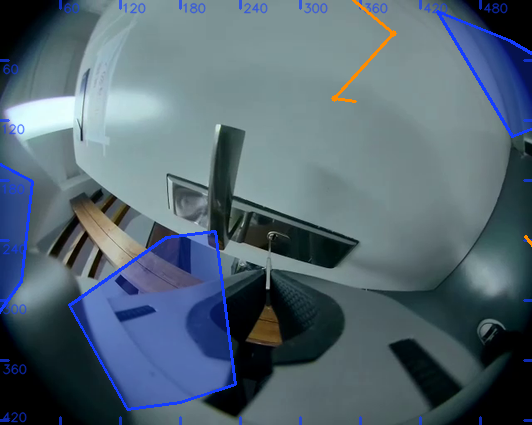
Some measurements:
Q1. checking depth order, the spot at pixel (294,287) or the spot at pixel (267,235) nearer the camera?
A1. the spot at pixel (294,287)

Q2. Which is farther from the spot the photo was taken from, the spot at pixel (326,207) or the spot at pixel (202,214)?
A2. the spot at pixel (202,214)

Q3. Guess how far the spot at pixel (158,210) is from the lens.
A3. 0.239 m

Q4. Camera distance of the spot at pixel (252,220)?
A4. 0.200 m

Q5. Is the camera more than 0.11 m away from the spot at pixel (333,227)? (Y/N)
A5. Y

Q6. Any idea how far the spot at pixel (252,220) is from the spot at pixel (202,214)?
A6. 0.095 m

